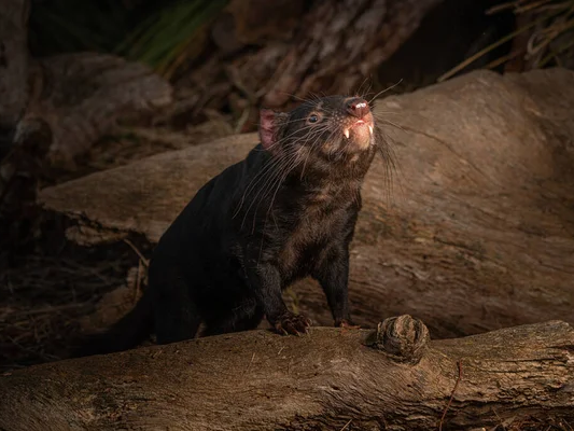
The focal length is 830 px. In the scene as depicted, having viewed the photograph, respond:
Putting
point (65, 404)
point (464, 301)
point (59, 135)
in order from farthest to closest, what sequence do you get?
1. point (59, 135)
2. point (464, 301)
3. point (65, 404)

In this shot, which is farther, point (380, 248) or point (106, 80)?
point (106, 80)

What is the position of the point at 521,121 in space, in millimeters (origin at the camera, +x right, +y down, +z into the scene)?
(1164, -467, 4116)

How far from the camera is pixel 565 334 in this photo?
253cm

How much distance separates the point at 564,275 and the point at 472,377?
115 cm

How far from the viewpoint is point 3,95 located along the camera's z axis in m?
4.55

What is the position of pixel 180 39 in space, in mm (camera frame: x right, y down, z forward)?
(-735, -1214, 5751)

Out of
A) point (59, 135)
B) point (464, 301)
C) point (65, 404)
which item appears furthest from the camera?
point (59, 135)

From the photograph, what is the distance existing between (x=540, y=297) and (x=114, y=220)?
1825mm

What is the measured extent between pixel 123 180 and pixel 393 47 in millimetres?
2002

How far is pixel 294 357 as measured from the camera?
8.21 ft

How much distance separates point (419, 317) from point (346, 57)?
80.4 inches

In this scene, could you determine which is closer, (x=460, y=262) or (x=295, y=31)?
(x=460, y=262)

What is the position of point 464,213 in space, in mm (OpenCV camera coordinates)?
(782, -7, 3656)

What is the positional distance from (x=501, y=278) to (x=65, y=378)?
1856mm

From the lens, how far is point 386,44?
196 inches

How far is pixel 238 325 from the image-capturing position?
3248 mm

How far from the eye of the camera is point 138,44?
610cm

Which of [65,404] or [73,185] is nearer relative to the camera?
[65,404]

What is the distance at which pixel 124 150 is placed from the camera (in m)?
5.23

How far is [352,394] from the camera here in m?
2.45

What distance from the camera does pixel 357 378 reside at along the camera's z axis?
2.44 meters

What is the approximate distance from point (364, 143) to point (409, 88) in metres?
2.71
